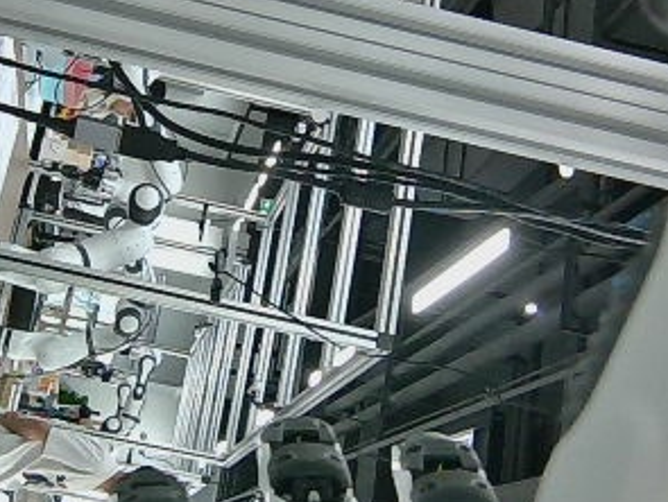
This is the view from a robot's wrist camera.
The range from the camera to pixel (614, 127) is 559 millimetres.
In camera coordinates, pixel (458, 64) has a depth of 534 millimetres.
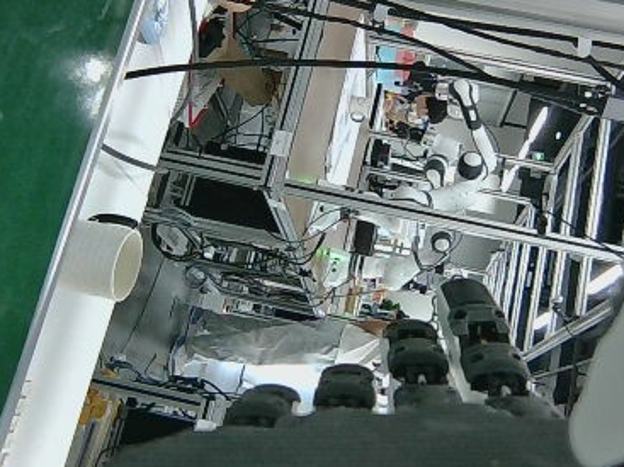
The range from the camera to pixel (170, 87) is 1193 millimetres.
In camera coordinates, pixel (476, 296) has a depth of 312 millimetres.
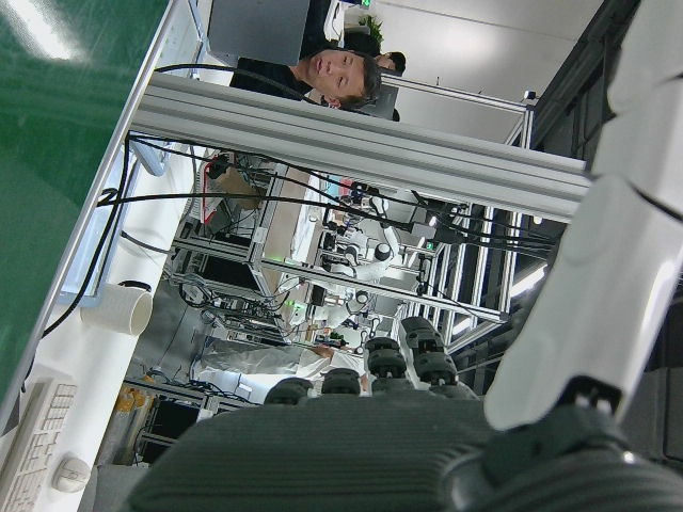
The range from the camera to pixel (260, 449) is 103 millimetres.
In camera coordinates, pixel (18, 50) has a depth of 242 millimetres.
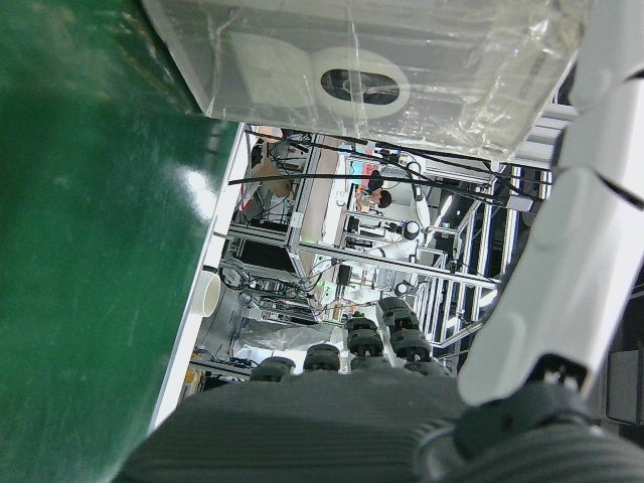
The range from the camera to pixel (493, 445) is 81 millimetres.
In camera coordinates, pixel (514, 95) has a depth of 225 millimetres.
